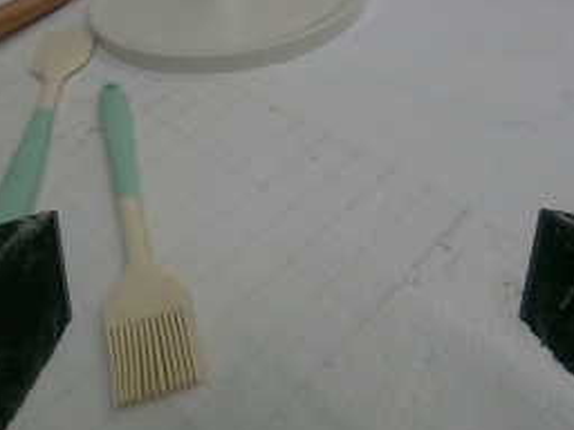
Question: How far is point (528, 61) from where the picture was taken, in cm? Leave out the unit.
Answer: 28.9

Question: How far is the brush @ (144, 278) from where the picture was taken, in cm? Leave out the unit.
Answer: 19.0

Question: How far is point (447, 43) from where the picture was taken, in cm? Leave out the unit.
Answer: 30.7

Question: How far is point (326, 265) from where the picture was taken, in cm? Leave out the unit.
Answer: 19.9

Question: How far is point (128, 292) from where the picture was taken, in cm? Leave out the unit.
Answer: 18.6

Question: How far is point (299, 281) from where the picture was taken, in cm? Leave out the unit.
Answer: 19.5

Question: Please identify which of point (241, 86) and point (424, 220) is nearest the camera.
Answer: point (424, 220)

